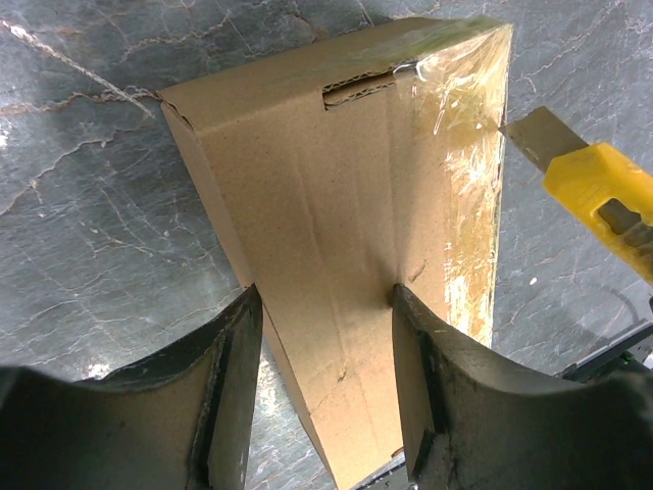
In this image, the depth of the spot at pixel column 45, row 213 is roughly 0.12 m.
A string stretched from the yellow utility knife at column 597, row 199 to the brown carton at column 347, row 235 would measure 0.07 m.
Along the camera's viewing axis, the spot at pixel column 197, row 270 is 0.16 m out.
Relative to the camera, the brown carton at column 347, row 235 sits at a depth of 0.12 m.
